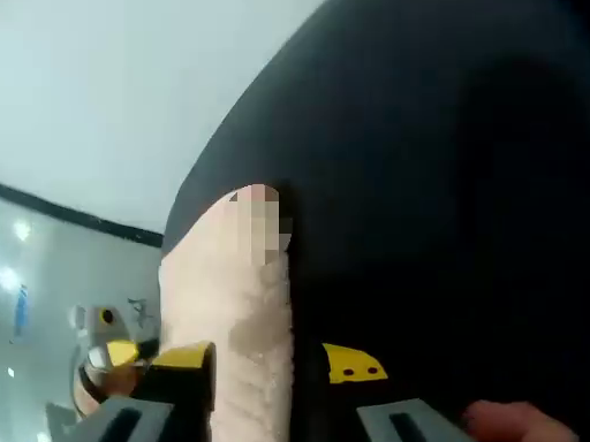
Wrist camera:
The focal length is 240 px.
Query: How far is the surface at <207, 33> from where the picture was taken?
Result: 29.7 cm
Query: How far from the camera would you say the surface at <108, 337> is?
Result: 23.9 cm
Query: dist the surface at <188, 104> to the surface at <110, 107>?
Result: 18.7 cm
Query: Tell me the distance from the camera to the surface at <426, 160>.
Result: 9.7 cm
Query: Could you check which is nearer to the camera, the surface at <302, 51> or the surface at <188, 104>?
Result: the surface at <302, 51>
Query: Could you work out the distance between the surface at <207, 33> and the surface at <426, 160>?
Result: 40.2 cm
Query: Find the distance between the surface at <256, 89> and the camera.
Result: 33.8 cm
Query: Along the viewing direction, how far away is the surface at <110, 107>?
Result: 37.0 cm
